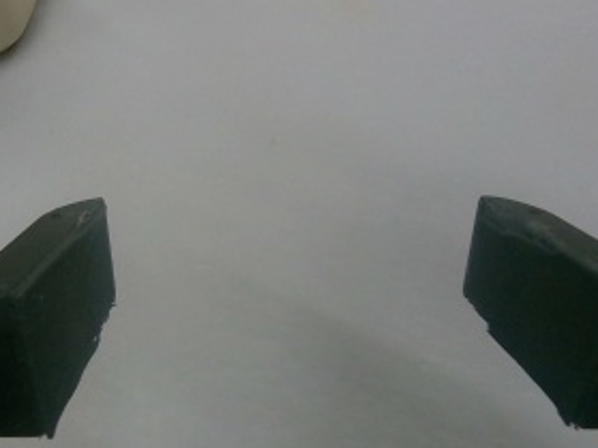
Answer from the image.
[request] What's the extra depth of the point at (x=97, y=61) beyond the point at (x=82, y=288)? No need to be exact.
[reply] 119 mm
[request] What's the extra depth of the point at (x=337, y=7) beyond the point at (x=594, y=438)? No need to be exact.
[reply] 97 mm
[request] Distance between the point at (x=82, y=288) and the point at (x=5, y=82) please
No need to be exact.
[reply] 162 mm
[request] Camera-to-point at (x=16, y=110) range? No need to be exact.
[reply] 186 mm
[request] Along the viewing direction, how far away is the point at (x=5, y=82)? No need to be exact.
[reply] 195 mm
